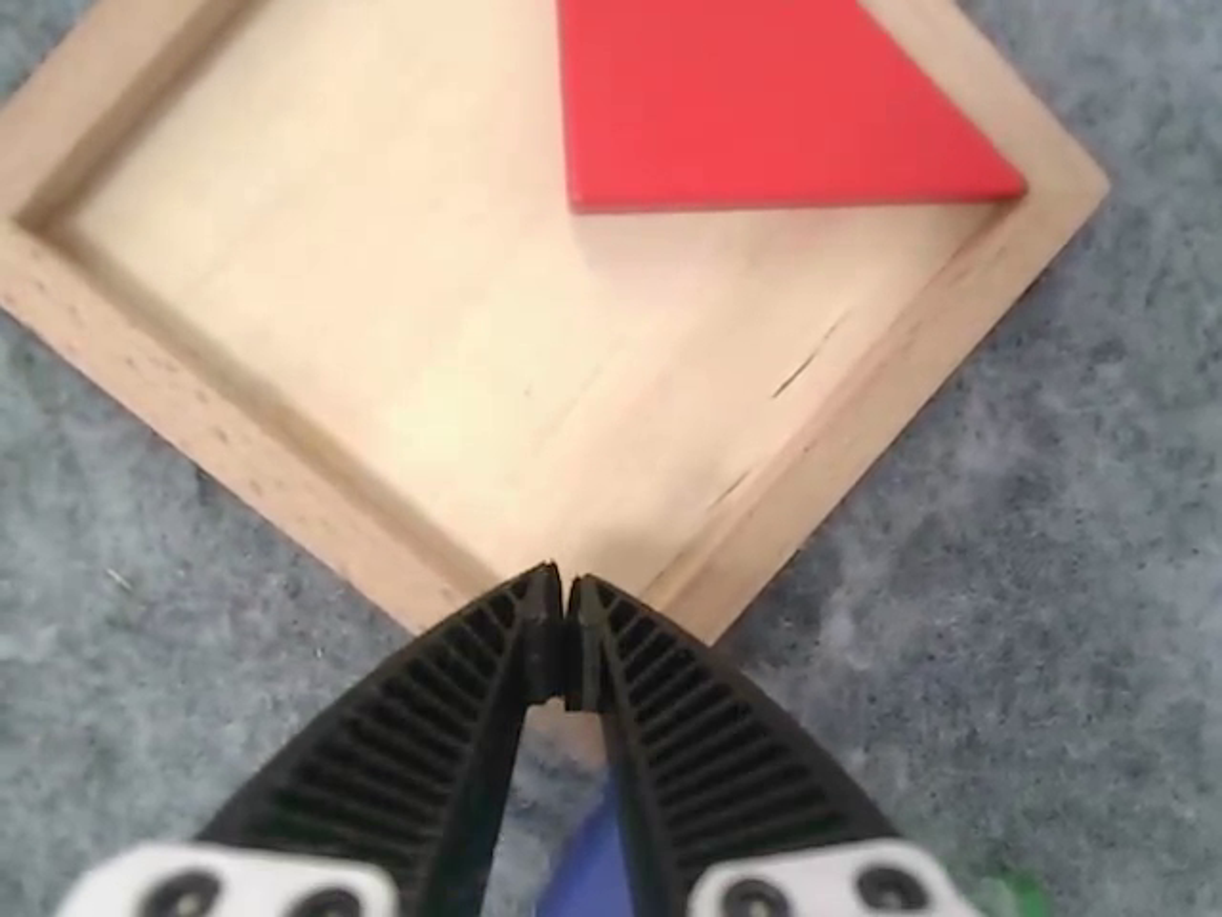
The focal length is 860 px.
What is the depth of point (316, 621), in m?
0.134
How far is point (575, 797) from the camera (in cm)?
14.3
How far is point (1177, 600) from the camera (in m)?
0.153
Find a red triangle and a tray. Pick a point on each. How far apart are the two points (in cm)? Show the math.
Red triangle: at (764, 104), depth ≈ 12.4 cm
Tray: at (231, 440), depth ≈ 12.2 cm
Difference across the image ≈ 9.0 cm
Depth difference = 12.4 - 12.2 = 0.2 cm
Straight-line distance = √(difference across the image² + depth difference²) = √(9.0² + 0.2²) = 9.0 cm
